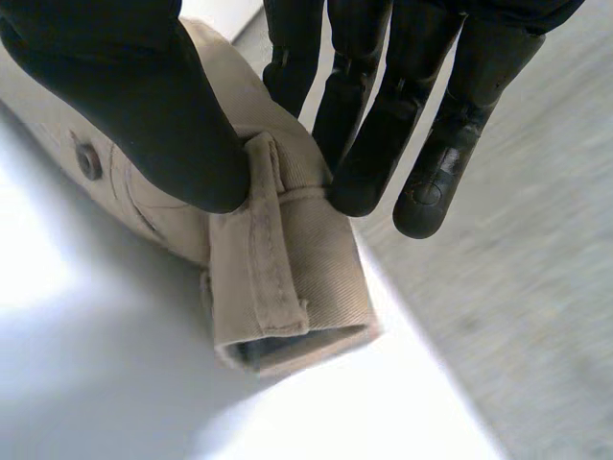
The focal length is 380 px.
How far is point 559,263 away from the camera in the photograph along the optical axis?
51.6cm

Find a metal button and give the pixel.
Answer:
(87, 162)

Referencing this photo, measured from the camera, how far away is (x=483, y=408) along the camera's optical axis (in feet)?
1.772

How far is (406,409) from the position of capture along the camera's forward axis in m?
0.386

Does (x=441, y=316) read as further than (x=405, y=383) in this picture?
Yes

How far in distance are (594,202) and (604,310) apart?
142mm

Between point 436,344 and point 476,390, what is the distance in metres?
0.082

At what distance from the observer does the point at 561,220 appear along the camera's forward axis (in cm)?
52.1

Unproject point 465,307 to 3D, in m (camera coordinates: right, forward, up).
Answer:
(0.239, 0.569, -0.117)

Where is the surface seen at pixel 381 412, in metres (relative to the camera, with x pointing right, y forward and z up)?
(0.068, 0.341, -0.165)

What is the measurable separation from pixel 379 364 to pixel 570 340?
0.289 meters

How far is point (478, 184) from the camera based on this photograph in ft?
1.908

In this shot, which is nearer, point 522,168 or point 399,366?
point 399,366

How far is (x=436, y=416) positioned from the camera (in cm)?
43.1

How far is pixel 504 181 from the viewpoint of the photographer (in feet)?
1.849

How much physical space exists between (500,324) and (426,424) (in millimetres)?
223

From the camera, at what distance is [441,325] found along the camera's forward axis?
584mm
